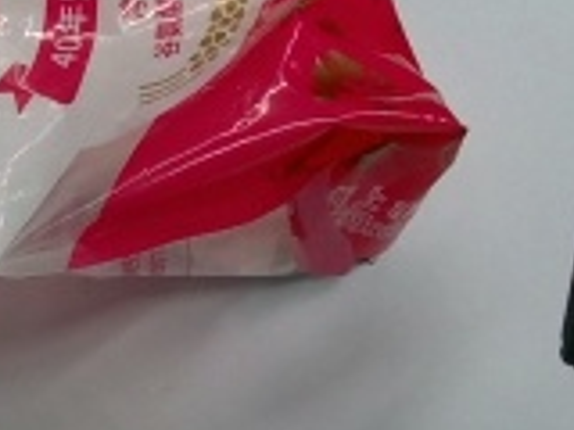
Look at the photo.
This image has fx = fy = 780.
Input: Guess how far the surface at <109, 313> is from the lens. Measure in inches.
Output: Around 6.7 in.
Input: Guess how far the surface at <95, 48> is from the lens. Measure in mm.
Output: Maybe 125 mm.
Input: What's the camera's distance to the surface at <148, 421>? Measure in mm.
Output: Maybe 158 mm.
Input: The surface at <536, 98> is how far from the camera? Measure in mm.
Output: Close to 236 mm.
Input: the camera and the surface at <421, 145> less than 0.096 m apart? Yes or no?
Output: No.
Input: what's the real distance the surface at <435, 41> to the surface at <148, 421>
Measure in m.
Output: About 0.148 m apart.
